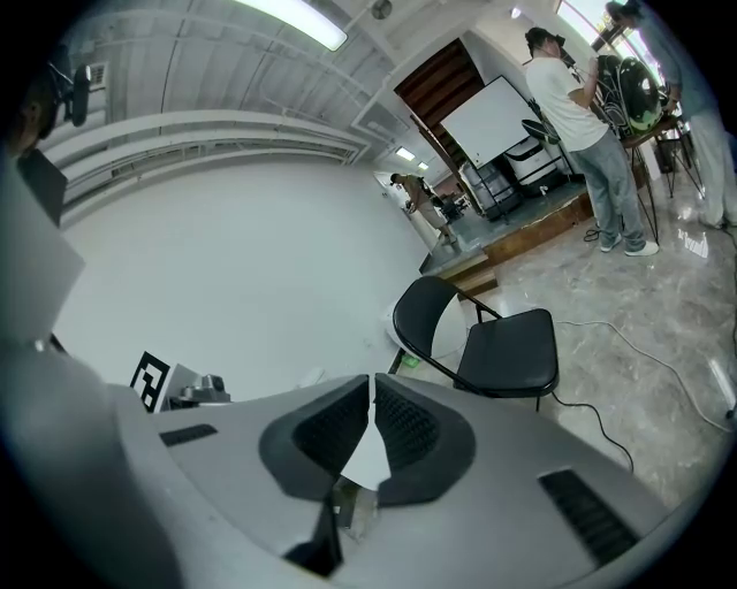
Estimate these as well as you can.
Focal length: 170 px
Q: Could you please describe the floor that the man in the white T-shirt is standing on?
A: A shiny, grey marble-patterned floor
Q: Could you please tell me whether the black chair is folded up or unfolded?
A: The black chair is unfolded.
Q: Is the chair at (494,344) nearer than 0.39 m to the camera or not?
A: no
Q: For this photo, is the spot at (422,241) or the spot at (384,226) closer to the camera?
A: the spot at (384,226)
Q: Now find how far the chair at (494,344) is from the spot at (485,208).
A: 2.76 m
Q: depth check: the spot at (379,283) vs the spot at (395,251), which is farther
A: the spot at (395,251)
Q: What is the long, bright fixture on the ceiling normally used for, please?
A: Lighting the room
